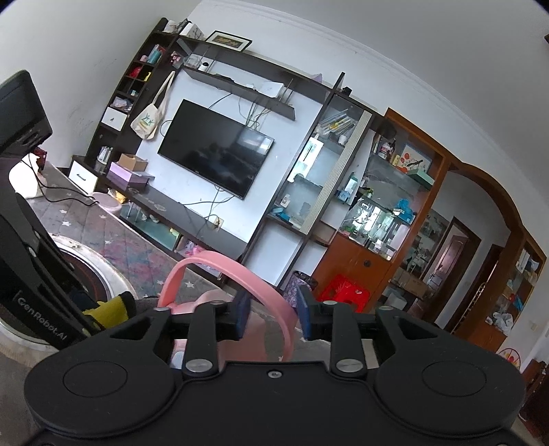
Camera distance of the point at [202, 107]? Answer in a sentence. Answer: The distance from the camera to the point at [202, 107] is 2.24 metres.
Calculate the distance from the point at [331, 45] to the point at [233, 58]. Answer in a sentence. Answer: The distance of the point at [331, 45] from the point at [233, 58] is about 1.00 metres.
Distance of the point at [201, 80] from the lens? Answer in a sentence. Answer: The depth at the point at [201, 80] is 2.20 metres.
